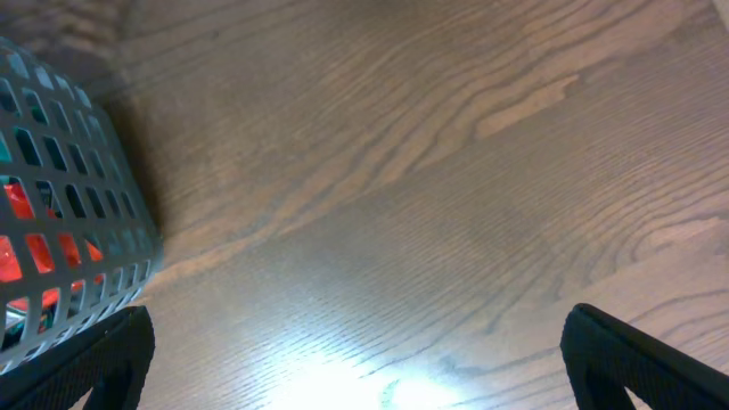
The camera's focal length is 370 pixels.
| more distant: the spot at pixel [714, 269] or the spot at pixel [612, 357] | the spot at pixel [714, 269] |
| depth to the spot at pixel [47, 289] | 202 millimetres |
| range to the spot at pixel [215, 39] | 375 millimetres |
